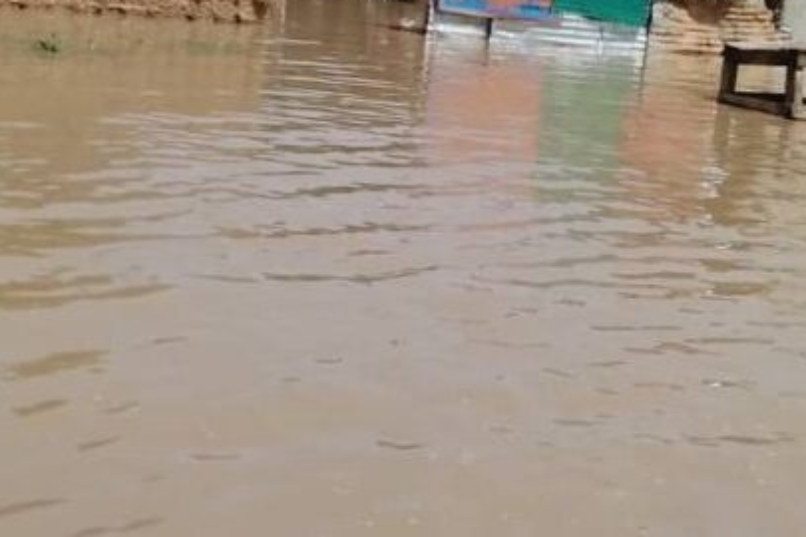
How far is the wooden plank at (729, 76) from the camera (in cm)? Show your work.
Endpoints: (731, 46), (725, 100)
Real size ≈ 44.0 cm
Size in the image = √((731 - 725)² + (100 - 46)²) = 54 px
Focal length ≈ 1640 px
Distance = focal length × real size / size in the image = 1640 × 44.0 / 54 = 1336.3 cm
